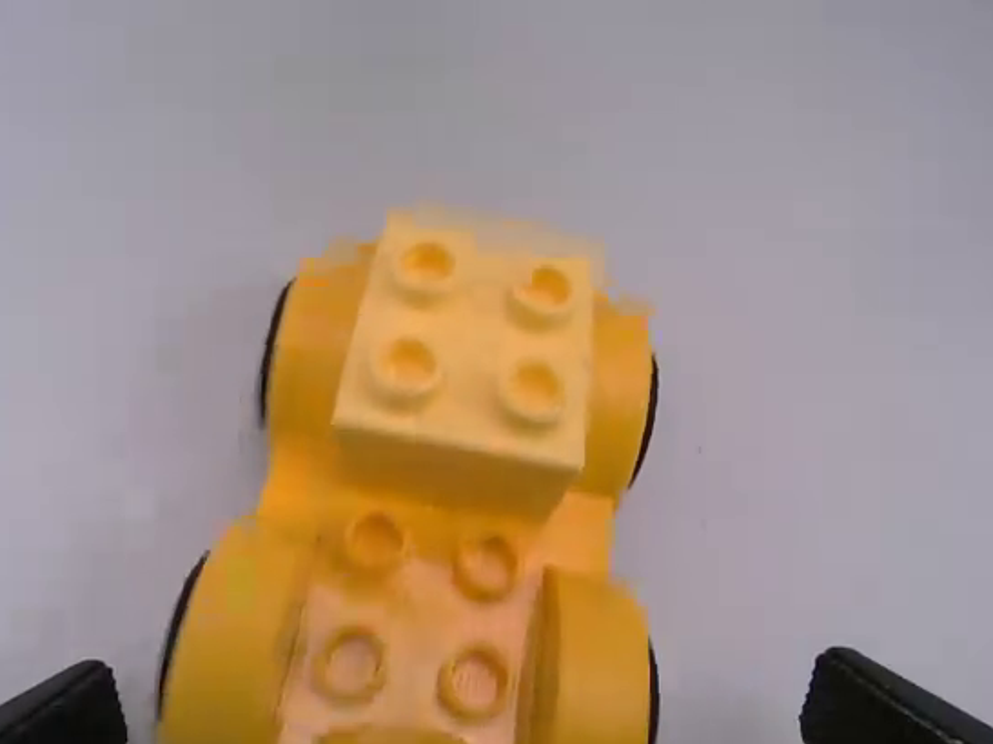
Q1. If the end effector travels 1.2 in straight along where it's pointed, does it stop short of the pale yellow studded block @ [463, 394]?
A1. nope

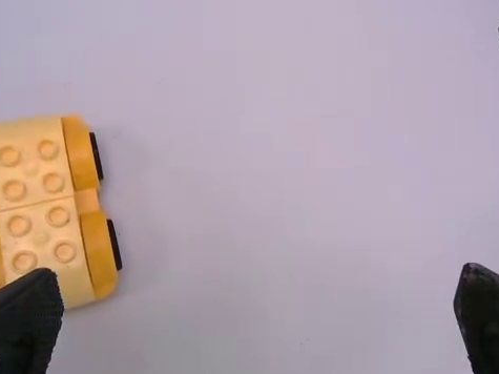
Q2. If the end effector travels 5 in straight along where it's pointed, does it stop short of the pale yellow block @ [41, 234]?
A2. nope

